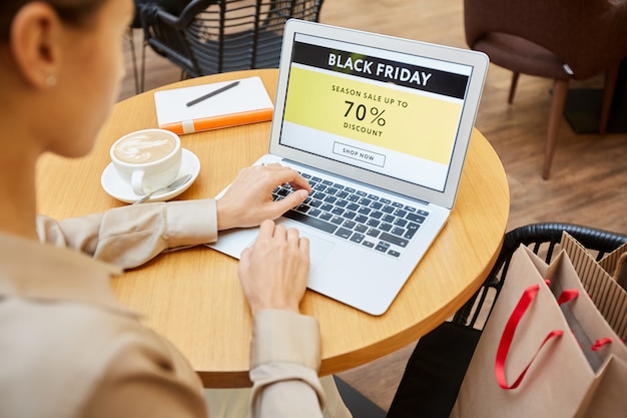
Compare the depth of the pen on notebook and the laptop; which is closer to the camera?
The laptop.

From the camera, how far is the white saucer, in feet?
Approximately 4.3 feet.

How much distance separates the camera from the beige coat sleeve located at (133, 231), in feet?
Approximately 3.9 feet.

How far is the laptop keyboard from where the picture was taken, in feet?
Approximately 4.1 feet.

